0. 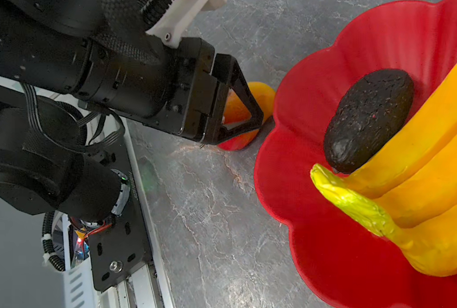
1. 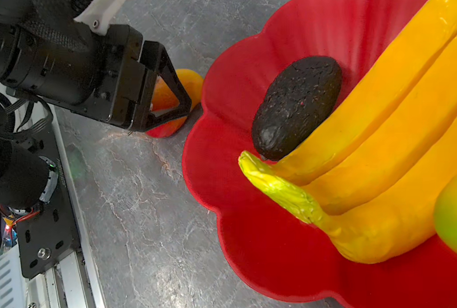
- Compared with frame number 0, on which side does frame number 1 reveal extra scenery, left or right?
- Right
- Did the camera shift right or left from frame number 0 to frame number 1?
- Right
